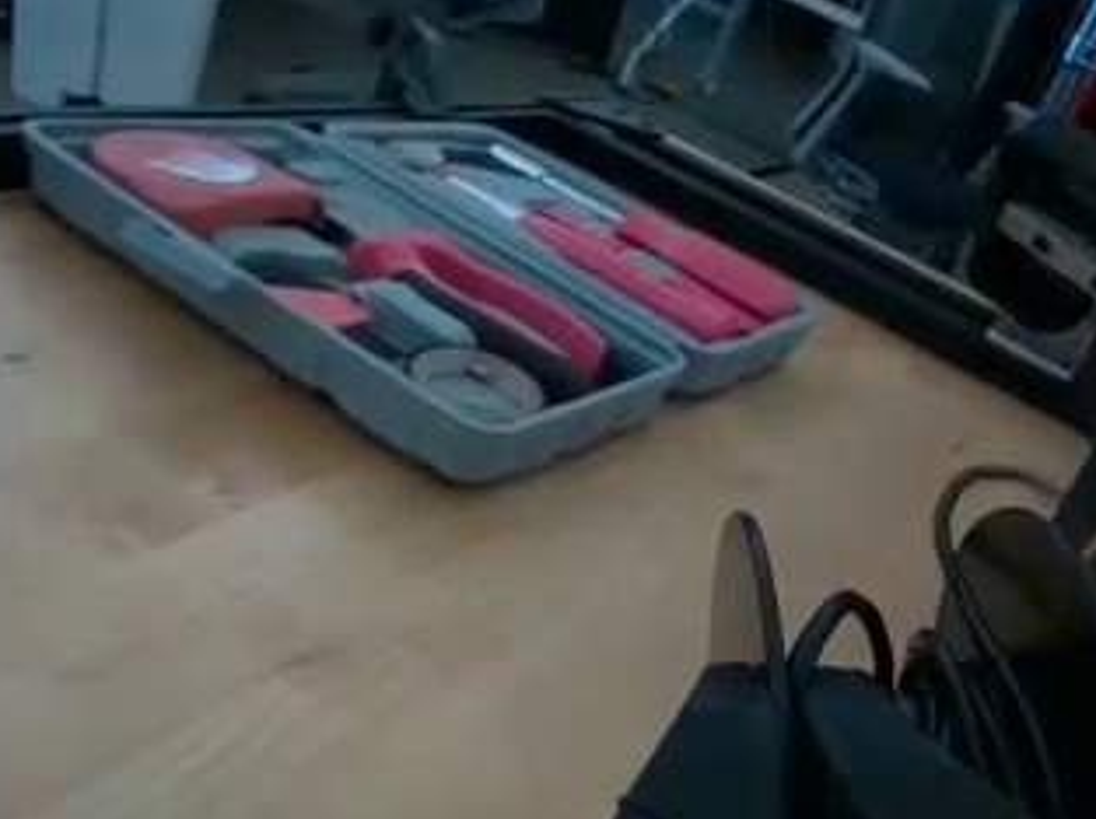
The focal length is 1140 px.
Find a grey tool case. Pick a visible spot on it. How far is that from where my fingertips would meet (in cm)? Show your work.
Where the fingertips would meet: at (795, 715), depth ≈ 11.0 cm
Grey tool case: at (467, 449), depth ≈ 31.0 cm
Forward = object depth − fingertip depth = 31.0 − 11.0 = 20.0 cm
Right of the fingertips ≈ -7.1 cm
Down from the fingertips ≈ -3.7 cm
Total distance = √(forward² + right² + down²) = √(20.0² + (-7.1)² + (-3.7)²) = 21.5 cm
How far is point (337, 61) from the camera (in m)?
3.264
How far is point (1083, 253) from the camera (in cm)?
29.4
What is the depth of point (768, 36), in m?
4.422
